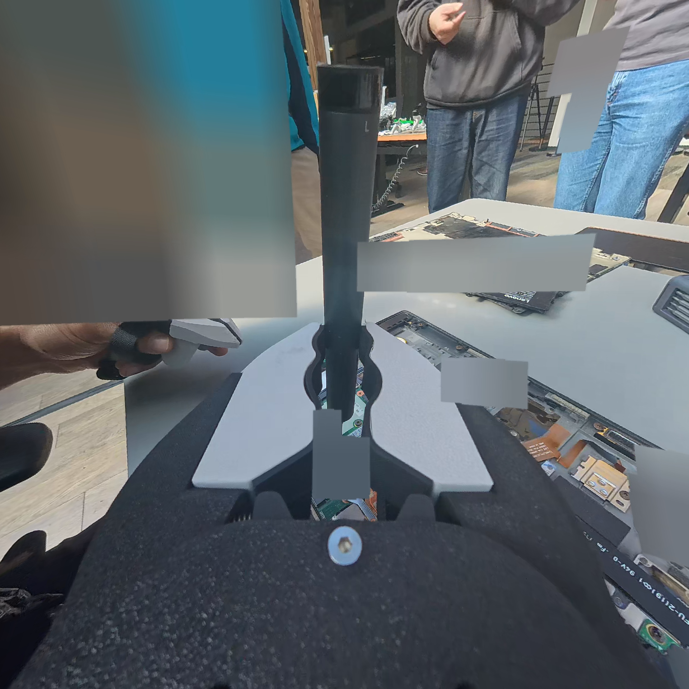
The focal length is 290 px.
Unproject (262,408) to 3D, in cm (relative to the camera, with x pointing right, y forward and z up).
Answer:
(-2.3, 8.1, -1.8)

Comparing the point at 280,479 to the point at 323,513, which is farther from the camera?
the point at 323,513

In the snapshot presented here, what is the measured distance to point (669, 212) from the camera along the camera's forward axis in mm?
1411

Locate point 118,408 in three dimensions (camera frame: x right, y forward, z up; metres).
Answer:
(-1.088, 1.395, -0.307)

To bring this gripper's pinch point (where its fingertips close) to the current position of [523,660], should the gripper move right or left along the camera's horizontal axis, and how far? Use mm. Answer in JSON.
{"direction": "right", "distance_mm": 24}

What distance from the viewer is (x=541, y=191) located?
3116 millimetres

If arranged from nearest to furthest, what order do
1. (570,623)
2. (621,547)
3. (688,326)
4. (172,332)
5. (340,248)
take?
(570,623) < (340,248) < (621,547) < (172,332) < (688,326)

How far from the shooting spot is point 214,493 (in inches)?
2.41

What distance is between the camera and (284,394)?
0.282 ft

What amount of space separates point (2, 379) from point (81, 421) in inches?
58.12

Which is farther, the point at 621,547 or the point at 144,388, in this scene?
the point at 144,388

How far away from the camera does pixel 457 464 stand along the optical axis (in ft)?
0.22

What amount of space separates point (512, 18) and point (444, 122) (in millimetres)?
349

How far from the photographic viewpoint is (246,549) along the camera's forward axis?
0.160ft

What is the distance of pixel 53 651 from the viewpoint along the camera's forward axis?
0.04 metres

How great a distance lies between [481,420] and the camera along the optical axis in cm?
7.9

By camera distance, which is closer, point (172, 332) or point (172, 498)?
point (172, 498)

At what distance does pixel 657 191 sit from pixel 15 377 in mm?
4202

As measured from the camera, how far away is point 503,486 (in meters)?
0.06

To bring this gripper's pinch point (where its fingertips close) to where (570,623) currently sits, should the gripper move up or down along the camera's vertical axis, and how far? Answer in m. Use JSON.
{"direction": "down", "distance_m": 0.049}

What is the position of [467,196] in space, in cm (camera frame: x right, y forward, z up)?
(67.8, 160.0, 82.1)

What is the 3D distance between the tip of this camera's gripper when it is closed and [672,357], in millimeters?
301

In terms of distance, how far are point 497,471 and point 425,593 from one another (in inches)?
1.28

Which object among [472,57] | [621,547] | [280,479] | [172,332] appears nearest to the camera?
[280,479]

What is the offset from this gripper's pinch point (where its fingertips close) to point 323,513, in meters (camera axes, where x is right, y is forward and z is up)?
(-0.013, 0.034, -0.112)
